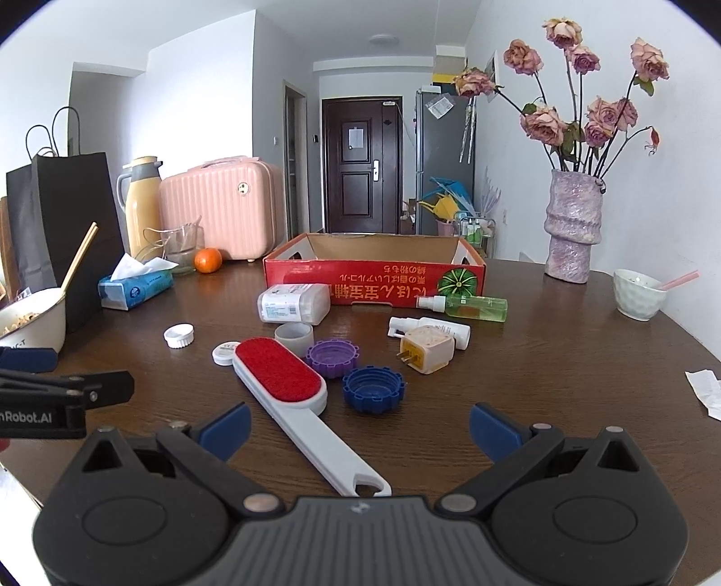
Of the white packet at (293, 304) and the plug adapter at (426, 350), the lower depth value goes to the plug adapter.
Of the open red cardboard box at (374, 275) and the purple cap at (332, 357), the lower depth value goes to the purple cap.
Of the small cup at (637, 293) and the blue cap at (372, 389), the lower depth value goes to the blue cap.
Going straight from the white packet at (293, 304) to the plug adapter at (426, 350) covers 18 cm.
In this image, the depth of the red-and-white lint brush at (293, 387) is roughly 27 cm.
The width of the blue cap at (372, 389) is 5 cm.
